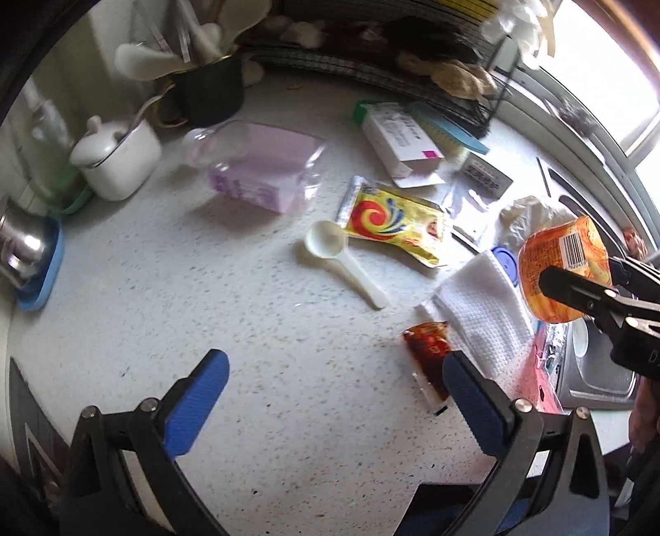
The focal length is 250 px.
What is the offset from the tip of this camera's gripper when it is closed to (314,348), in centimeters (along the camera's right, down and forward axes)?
(-1.5, 1.9, 5.2)

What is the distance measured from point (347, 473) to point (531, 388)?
7.91 inches

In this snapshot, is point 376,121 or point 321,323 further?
point 376,121

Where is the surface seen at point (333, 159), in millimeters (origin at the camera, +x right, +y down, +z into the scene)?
(-1, -123, 247)

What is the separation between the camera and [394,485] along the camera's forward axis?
14.9 cm

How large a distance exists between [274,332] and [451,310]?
5.85 inches

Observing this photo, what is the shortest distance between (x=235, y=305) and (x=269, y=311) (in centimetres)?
2.9

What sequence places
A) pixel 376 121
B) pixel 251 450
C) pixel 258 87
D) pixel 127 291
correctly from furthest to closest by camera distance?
pixel 258 87
pixel 376 121
pixel 127 291
pixel 251 450

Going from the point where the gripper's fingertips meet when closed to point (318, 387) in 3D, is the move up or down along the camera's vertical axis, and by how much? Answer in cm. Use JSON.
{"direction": "down", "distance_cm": 4.7}

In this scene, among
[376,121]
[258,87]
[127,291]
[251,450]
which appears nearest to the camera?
[251,450]

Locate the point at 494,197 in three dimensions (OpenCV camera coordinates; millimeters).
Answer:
(201, -98, 259)

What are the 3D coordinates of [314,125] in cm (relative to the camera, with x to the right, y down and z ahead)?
(-2.4, -18.0, 26.4)

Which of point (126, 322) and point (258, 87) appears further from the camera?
point (258, 87)

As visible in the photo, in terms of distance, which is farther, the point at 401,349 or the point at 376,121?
the point at 376,121

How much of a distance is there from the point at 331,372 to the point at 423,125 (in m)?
0.293

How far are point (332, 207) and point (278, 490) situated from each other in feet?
0.816

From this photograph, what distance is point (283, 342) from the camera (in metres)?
0.182

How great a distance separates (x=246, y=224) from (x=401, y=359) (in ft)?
0.572

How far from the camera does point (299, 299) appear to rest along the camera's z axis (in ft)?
0.639

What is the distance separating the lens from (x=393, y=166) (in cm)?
23.1

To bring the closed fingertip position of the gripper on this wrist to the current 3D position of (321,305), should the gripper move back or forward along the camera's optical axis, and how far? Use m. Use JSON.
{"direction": "forward", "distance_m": 0.064}

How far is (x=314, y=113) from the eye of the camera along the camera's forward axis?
27.3 centimetres

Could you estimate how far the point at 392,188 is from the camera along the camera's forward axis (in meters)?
0.237

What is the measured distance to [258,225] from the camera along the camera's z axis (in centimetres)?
21.2

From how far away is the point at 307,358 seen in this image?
0.180 metres

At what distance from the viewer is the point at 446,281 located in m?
0.212

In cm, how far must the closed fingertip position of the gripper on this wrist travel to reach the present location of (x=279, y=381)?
7.2
